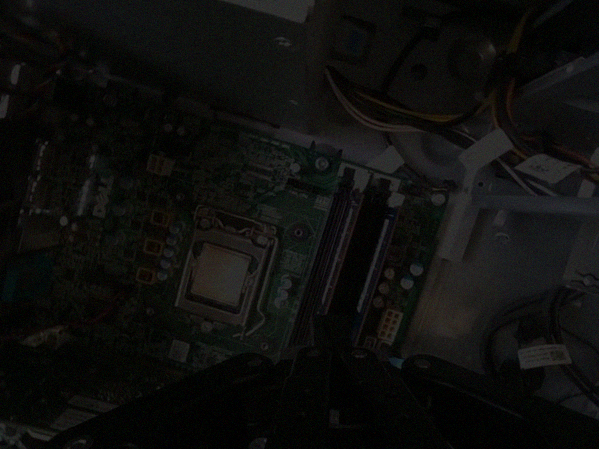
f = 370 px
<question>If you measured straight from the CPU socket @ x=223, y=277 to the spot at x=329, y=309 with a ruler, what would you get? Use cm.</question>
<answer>Estimated: 6.7 centimetres.</answer>
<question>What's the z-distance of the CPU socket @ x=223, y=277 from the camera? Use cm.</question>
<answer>Depth: 22.4 centimetres.</answer>
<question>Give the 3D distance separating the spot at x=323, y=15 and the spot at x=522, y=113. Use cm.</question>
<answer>It's about 14.0 centimetres.</answer>
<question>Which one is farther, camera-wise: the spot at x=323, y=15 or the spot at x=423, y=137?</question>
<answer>Looks like the spot at x=423, y=137.</answer>
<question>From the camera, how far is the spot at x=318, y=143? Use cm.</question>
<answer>22.8 centimetres from the camera.</answer>
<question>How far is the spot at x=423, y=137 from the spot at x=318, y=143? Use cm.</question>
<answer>Just about 6.5 centimetres.</answer>
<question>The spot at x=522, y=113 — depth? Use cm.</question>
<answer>The camera is 19.0 centimetres from the spot at x=522, y=113.</answer>
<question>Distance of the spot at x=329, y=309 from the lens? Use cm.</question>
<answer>Roughly 21.5 centimetres.</answer>
